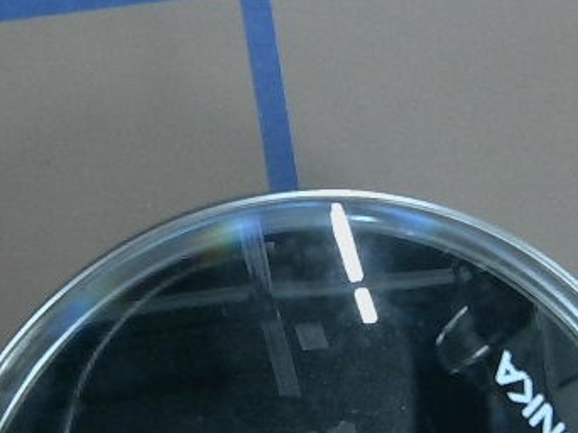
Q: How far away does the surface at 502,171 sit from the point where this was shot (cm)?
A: Somewhere near 27 cm.
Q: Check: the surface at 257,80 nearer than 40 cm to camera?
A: Yes.
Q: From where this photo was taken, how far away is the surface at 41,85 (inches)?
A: Estimated at 10 in.
